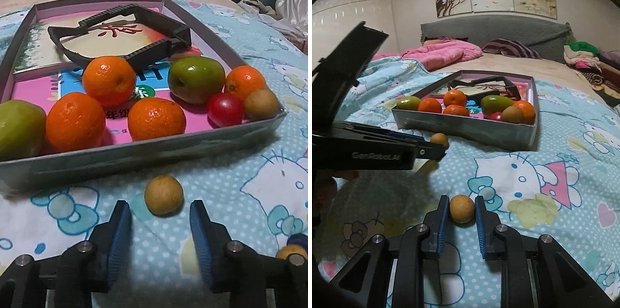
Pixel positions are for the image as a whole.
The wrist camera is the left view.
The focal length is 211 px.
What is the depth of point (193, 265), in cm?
10.3
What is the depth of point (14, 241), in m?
0.092
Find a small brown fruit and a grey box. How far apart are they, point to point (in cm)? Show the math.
Small brown fruit: at (164, 195), depth: about 11.6 cm
Grey box: at (129, 160), depth: about 12.0 cm
Difference in the image plane: about 2.8 cm
Depth difference = 12.0 - 11.6 = 0.4 cm
Straight-line distance = sqrt(difference in the image plane^2 + depth difference^2) = sqrt(2.8^2 + 0.4^2) = 2.8 cm
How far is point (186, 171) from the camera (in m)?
0.141
